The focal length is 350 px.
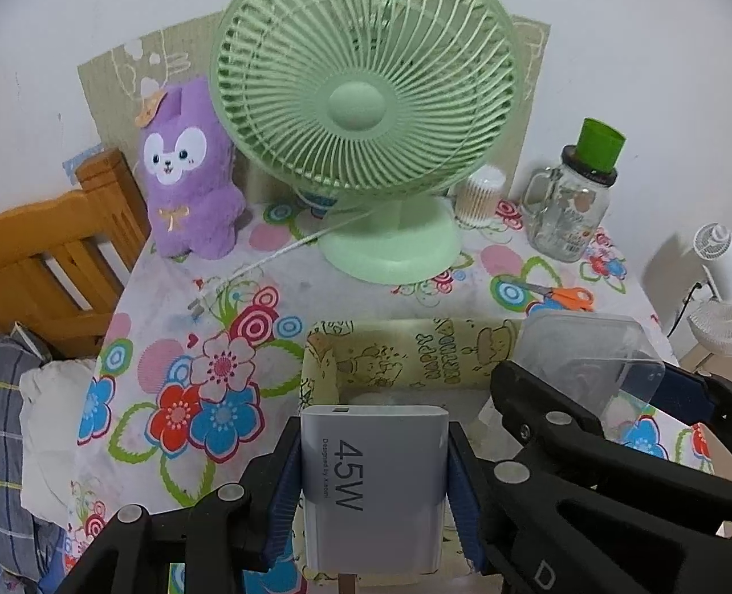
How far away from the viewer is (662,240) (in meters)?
0.567

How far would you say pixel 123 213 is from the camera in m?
0.413

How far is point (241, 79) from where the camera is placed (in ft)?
0.617

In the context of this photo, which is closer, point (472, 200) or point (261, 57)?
point (261, 57)

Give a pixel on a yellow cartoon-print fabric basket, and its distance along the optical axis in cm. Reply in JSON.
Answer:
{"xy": [413, 359], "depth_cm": 24.7}

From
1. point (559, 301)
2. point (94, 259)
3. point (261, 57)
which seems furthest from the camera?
point (94, 259)

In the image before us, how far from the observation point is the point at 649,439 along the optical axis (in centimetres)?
25.2

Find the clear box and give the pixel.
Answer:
(584, 359)

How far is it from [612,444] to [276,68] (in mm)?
235

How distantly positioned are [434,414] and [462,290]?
0.963 ft

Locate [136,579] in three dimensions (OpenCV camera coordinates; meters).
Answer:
(-0.044, 0.051, 0.038)

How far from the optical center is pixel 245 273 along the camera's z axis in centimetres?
39.4

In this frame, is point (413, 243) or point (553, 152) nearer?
point (413, 243)

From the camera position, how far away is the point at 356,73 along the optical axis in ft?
0.572

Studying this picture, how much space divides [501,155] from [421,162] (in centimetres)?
29.2

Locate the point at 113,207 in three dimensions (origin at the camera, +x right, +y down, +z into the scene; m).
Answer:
(-0.363, -0.142, 0.399)

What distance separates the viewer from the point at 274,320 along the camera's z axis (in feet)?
1.146

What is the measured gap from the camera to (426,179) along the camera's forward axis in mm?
256

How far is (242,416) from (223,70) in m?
0.278
